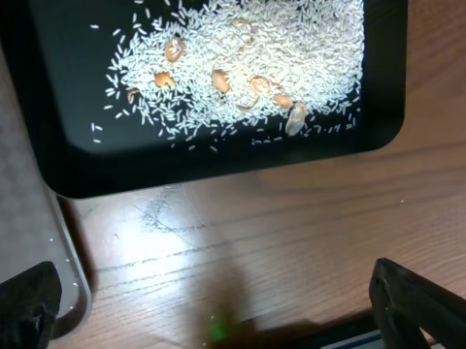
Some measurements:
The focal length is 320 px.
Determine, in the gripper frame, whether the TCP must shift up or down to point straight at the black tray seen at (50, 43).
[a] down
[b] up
b
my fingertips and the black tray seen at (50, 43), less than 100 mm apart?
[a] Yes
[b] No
b
